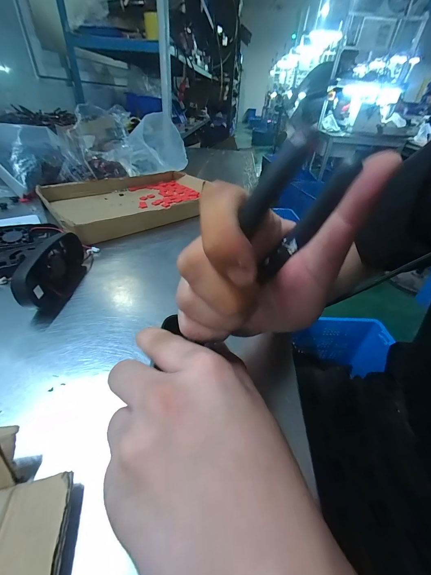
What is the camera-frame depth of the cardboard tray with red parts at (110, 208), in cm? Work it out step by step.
Edge pixels: (41, 201), (204, 182)
Real span parallel to the image plane ≈ 33.0 cm
Span in pixels = √((204 - 41)² + (201 - 182)²) = 164 px
Focal length ≈ 250 px
Distance from the camera = focal length · real span / span in pixels = 250 · 33.0 / 164 = 50.3 cm
